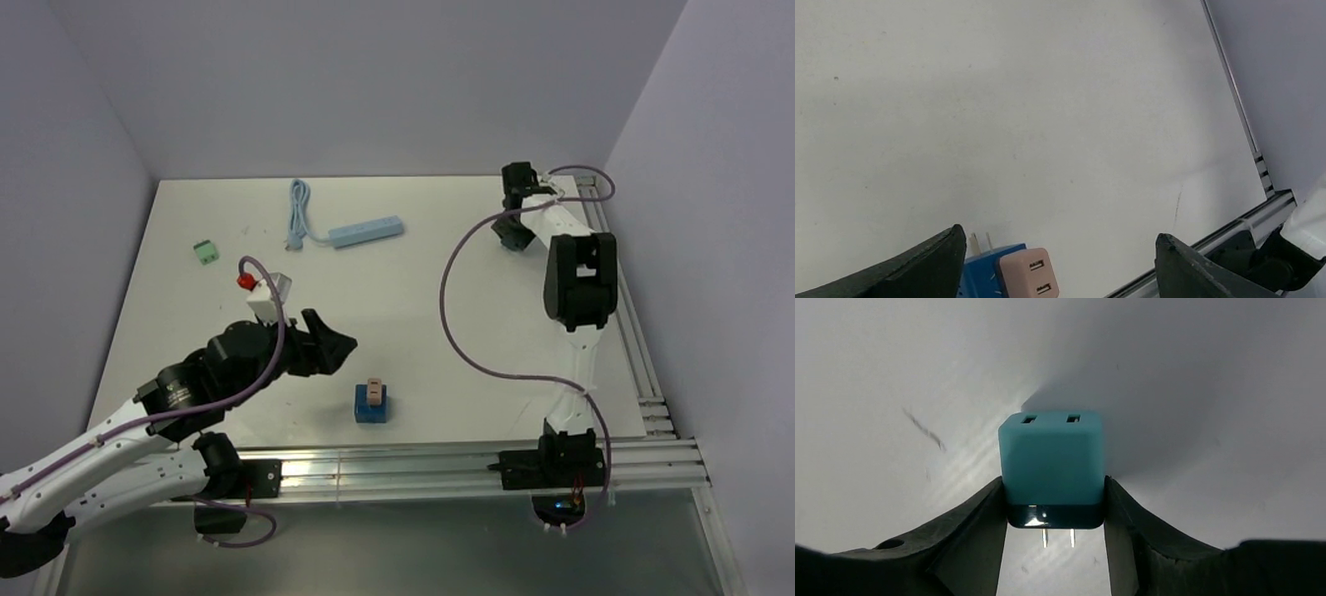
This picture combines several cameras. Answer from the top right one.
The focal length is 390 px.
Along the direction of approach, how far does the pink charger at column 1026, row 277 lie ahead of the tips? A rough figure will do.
approx. 5 centimetres

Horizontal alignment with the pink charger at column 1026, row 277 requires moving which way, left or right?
left

